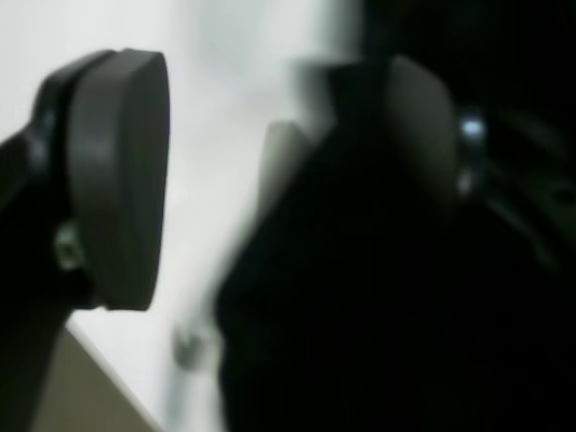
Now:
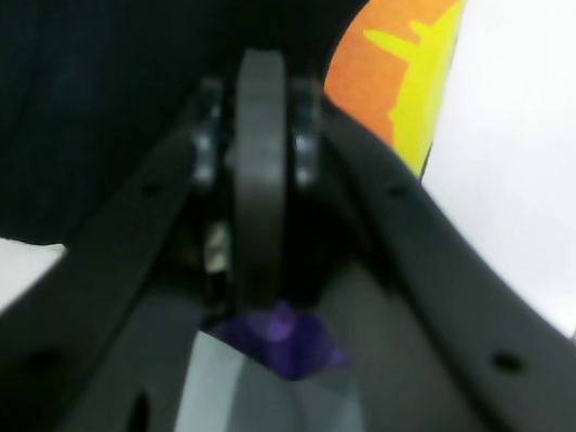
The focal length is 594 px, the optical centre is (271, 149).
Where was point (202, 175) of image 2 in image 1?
on the gripper
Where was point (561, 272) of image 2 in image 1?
out of view
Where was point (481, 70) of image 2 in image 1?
out of view
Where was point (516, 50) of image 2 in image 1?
out of view
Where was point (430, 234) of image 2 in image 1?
on the gripper
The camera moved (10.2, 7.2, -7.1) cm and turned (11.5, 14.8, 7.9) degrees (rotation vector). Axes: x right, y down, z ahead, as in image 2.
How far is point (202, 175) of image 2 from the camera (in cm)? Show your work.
In image 1: it moves with the camera, so can't triangulate
Depth ≈ 9.1 cm
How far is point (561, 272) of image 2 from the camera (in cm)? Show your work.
In image 1: out of view, so can't triangulate
Depth ≈ 17.7 cm
